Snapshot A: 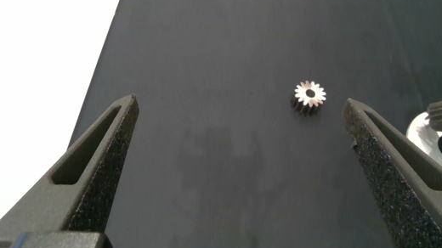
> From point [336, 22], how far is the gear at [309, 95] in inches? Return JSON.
{"value_in": 8.7}
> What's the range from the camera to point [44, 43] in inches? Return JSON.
{"value_in": 20.6}
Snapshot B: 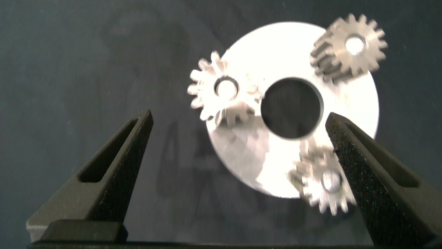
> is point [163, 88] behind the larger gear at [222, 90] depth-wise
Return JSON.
{"value": true}
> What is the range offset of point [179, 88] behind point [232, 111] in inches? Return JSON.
{"value_in": 1.5}
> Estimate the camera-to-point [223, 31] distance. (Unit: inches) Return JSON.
{"value_in": 7.3}
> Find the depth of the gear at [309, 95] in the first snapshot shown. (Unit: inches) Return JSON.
{"value_in": 17.9}
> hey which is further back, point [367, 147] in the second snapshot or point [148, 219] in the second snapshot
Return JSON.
{"value": "point [148, 219] in the second snapshot"}
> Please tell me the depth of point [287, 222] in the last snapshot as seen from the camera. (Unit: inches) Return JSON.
{"value_in": 7.2}
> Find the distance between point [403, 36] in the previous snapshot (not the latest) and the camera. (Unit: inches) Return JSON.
{"value_in": 21.8}
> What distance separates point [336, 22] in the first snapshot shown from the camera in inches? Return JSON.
{"value_in": 22.4}
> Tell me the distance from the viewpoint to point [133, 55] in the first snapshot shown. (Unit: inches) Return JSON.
{"value_in": 20.1}
